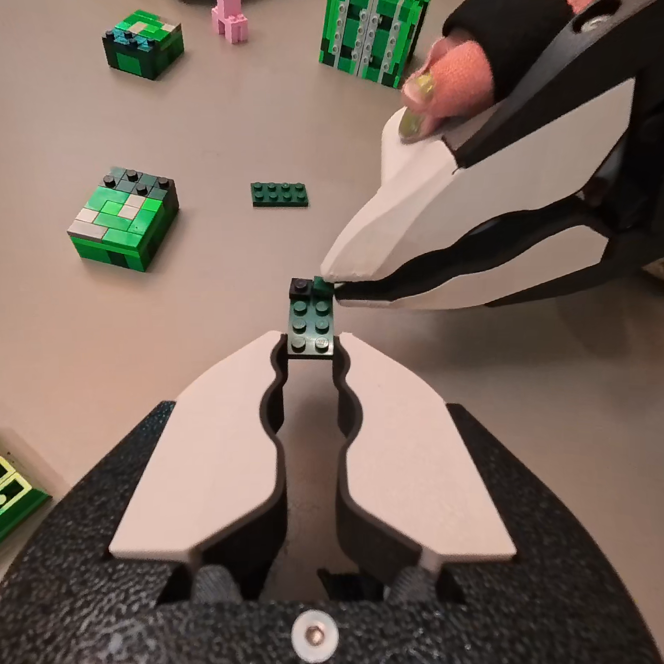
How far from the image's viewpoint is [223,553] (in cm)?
6.1

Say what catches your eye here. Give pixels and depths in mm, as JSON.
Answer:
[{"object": "loose dark green plate", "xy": [279, 194], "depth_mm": 231}, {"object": "grey table", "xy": [21, 125], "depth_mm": 228}]

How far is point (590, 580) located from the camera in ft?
0.193

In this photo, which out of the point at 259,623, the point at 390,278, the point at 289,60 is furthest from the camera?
the point at 289,60

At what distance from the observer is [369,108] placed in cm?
30.6

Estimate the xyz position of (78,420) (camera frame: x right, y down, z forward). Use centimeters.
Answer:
(-10.0, 3.6, 14.4)

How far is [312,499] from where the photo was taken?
145 millimetres

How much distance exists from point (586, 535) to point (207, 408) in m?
0.078

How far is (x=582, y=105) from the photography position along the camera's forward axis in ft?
0.335

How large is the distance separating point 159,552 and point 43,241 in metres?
0.188

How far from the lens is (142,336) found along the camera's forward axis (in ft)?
0.555

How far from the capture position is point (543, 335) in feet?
0.704

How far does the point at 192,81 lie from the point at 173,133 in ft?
0.199

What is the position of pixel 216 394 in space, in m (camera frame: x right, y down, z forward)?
(-0.029, 0.016, 0.094)

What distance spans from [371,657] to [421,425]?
0.050 m

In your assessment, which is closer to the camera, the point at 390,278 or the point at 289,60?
the point at 390,278

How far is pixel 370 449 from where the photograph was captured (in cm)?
8.1
